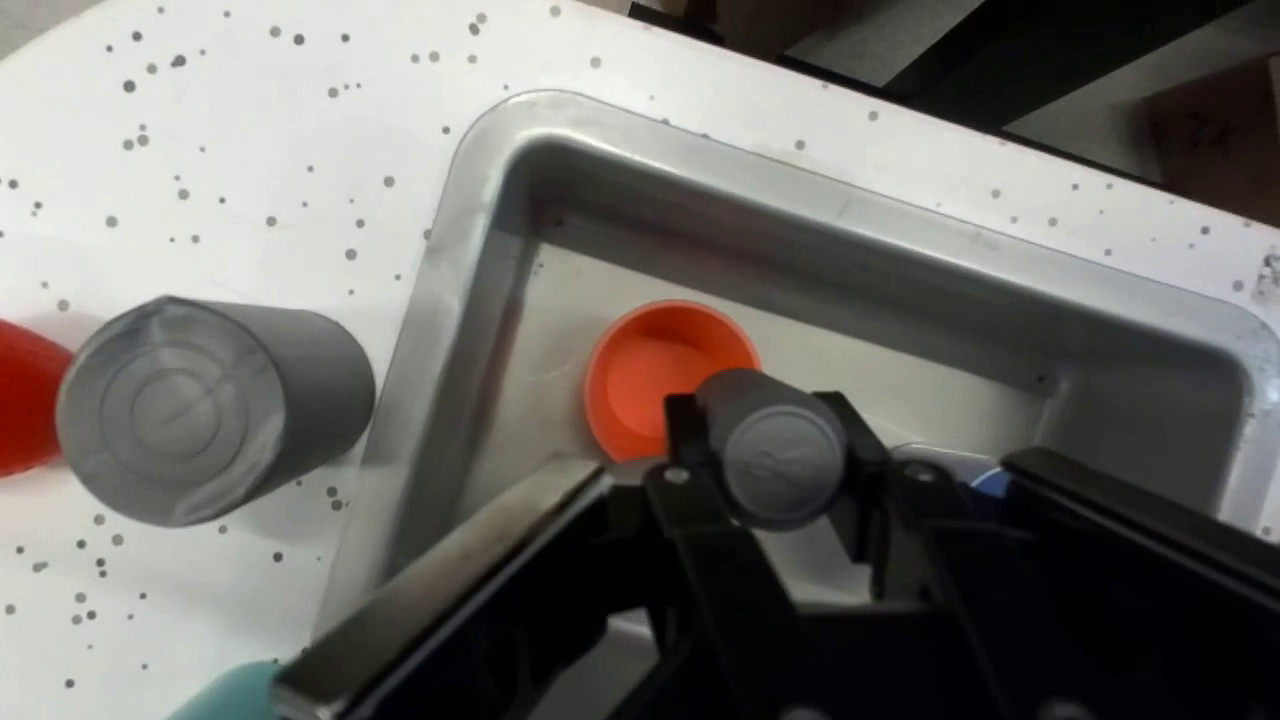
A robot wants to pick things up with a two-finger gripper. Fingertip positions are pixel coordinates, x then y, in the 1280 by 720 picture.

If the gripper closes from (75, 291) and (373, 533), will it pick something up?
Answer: Yes

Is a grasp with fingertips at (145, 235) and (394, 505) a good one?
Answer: Yes

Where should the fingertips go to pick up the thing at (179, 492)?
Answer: [[207, 255], [275, 540]]

